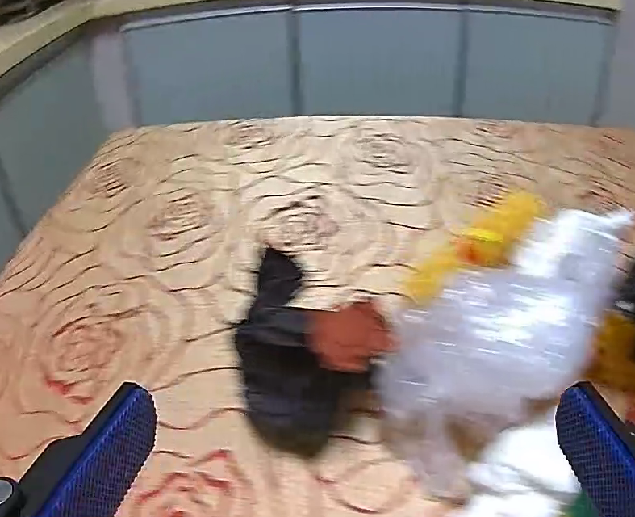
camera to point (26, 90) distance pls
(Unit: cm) 67.6 centimetres
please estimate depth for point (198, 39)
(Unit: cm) 93.9 centimetres
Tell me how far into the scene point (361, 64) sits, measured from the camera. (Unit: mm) 995 millimetres
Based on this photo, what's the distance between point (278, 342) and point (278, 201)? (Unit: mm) 213 millimetres
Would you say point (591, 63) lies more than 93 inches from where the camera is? no
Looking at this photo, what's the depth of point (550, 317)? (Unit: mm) 178 millimetres
